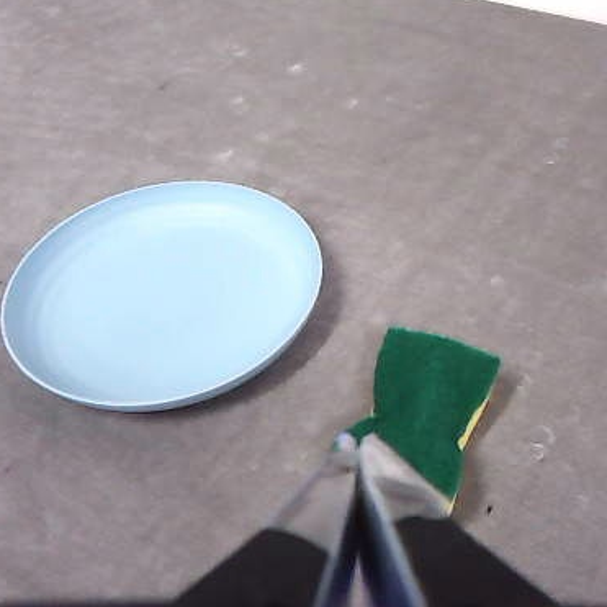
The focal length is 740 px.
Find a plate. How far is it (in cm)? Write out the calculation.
Position in the image: (162, 295)
Opposite edges: (2, 328), (322, 264)
Size in pixels = sqrt((322 - 2)^2 + (328 - 264)^2) = 326 px
Actual size: about 20.0 cm
Distance from the camera = focal length * actual size / size in pixels = 740 * 20.0 / 326 = 45.4 cm
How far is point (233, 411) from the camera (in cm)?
42.9
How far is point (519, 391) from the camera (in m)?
0.429
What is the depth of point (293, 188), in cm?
56.8
